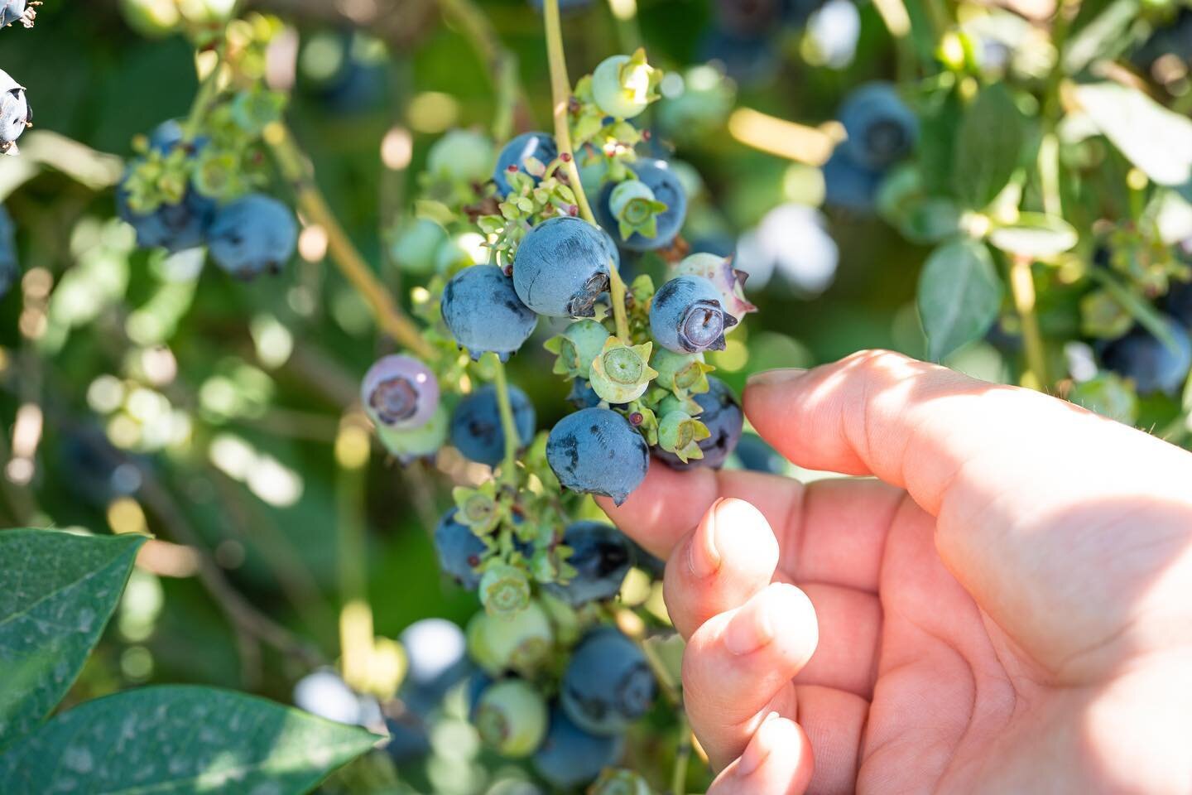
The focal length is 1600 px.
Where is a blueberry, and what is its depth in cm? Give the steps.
Pixel: (607, 683)
Endpoints: (601, 734), (614, 628)
Size in the image = sqrt((614 - 601)^2 + (734 - 628)^2) = 107 px
True size ≈ 1.6 cm
Distance = focal length * true size / size in the image = 1600 * 1.6 / 107 = 23.9 cm
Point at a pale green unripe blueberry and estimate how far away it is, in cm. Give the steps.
Pixel: (511, 640)
Endpoints: (468, 646), (553, 634)
Size in the image = sqrt((553 - 468)^2 + (646 - 634)^2) = 86 px
True size ≈ 1.4 cm
Distance = focal length * true size / size in the image = 1600 * 1.4 / 86 = 26.0 cm
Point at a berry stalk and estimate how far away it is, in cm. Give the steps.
Pixel: (341, 243)
Endpoints: (267, 127), (425, 358)
Size in the image = sqrt((425 - 267)^2 + (358 - 127)^2) = 280 px
True size ≈ 4.4 cm
Distance = focal length * true size / size in the image = 1600 * 4.4 / 280 = 25.1 cm
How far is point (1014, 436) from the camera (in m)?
0.225
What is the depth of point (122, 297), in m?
0.298
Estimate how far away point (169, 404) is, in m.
0.301
